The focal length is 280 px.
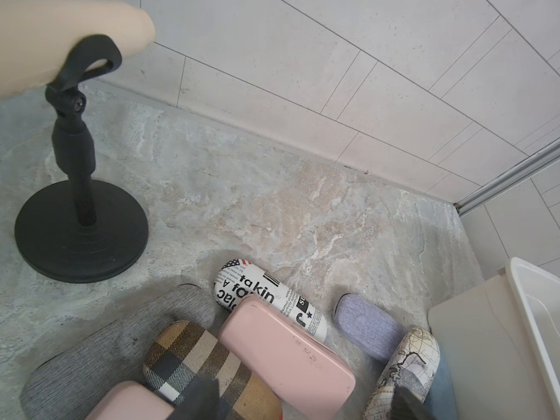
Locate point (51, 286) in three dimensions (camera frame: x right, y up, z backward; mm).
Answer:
(-218, -70, -286)

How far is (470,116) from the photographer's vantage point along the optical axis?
53.3cm

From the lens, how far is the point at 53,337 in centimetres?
26.7

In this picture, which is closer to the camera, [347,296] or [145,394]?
[145,394]

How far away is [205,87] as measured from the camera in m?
0.473

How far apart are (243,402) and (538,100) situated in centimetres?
70.3

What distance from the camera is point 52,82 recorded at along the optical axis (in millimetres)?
155

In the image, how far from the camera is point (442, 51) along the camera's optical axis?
43.6 cm

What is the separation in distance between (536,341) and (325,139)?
0.446 metres

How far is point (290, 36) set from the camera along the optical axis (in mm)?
419

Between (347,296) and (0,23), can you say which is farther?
(347,296)

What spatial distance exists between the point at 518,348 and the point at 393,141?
1.324 ft

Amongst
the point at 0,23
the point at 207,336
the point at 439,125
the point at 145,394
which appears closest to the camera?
the point at 0,23

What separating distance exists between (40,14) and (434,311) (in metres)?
0.570

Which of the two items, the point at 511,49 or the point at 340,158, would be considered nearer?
the point at 511,49

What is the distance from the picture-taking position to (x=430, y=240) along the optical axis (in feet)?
1.964

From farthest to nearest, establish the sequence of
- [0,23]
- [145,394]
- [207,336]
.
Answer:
[207,336]
[145,394]
[0,23]

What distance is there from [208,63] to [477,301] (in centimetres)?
54.1

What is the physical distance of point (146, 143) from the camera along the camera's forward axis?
410 millimetres

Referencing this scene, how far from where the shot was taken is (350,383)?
303mm

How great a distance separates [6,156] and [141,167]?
12.3cm

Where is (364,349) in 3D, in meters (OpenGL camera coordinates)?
(0.125, -0.193, -0.381)

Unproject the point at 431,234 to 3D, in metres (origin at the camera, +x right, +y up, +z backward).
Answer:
(0.356, -0.056, -0.611)
